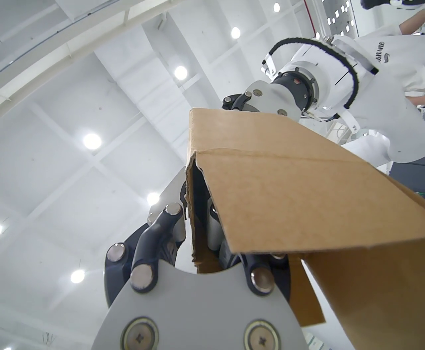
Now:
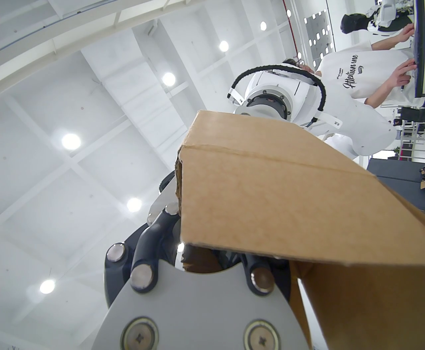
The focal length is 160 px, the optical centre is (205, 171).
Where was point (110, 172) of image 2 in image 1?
[130, 168]
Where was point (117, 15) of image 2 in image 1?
[126, 12]
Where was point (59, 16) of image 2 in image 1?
[71, 20]
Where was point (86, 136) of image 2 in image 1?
[105, 135]
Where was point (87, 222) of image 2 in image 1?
[111, 216]
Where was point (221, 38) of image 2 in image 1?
[232, 25]
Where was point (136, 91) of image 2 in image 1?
[149, 88]
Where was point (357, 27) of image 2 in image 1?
[379, 2]
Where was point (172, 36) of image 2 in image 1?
[181, 29]
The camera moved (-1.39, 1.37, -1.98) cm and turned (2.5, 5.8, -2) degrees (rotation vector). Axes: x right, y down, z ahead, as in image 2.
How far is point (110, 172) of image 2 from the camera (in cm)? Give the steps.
Same point in image 1: (130, 168)
Lens distortion: small
With the camera's turn undone = (130, 168) rotated by (-2.5, -5.8, 2) degrees = (109, 172)
Parallax in x = 109 - 110 = -1 px, too small to triangulate
Depth by eye ≈ 580.3 cm
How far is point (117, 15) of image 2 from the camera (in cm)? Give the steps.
Same point in image 1: (126, 12)
Lens distortion: too large to triangulate
Depth by eye ≈ 397.5 cm
